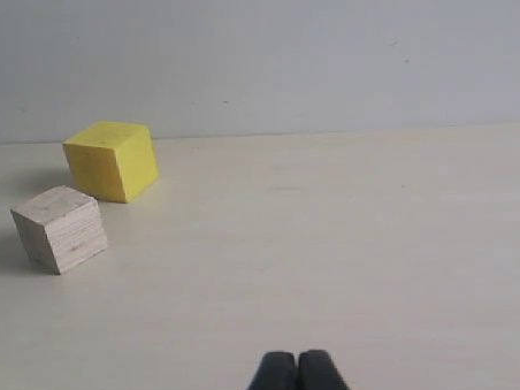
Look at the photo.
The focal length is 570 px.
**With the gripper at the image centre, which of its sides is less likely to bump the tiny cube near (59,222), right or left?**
right

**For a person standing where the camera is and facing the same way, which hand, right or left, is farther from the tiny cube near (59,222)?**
right

